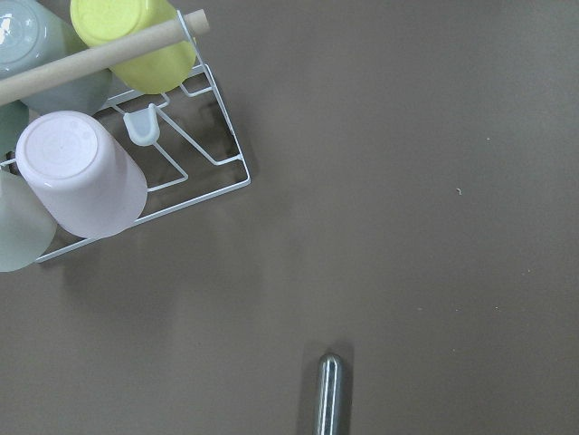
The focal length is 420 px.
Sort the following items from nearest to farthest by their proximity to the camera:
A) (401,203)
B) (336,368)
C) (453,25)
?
(336,368) → (401,203) → (453,25)

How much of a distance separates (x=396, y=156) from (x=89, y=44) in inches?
11.32

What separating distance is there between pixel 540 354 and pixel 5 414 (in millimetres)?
506

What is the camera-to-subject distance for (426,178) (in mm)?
423

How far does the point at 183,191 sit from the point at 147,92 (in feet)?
0.337

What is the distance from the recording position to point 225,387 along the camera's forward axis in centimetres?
39.4

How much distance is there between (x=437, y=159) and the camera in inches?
16.76

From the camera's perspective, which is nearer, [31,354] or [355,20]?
[31,354]

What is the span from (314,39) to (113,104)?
219 millimetres

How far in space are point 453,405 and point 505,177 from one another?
22.7cm

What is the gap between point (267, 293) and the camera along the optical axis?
1.335ft

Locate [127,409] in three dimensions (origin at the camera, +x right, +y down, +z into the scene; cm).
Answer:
(-15.1, 17.6, 39.1)

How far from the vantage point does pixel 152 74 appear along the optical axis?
328 millimetres

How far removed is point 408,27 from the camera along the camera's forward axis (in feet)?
1.466

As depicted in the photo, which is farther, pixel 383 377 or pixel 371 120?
pixel 371 120

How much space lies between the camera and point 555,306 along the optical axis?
0.404 meters

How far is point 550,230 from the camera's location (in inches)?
16.33

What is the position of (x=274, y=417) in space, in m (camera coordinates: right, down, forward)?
(-0.014, 0.182, 0.390)

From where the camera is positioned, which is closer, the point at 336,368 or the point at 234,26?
the point at 336,368

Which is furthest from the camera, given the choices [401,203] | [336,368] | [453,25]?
[453,25]

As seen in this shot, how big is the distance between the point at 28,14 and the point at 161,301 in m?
0.255

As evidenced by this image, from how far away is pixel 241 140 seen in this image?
0.429m

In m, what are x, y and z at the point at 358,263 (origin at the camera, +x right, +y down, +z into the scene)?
(0.067, 0.042, 0.411)
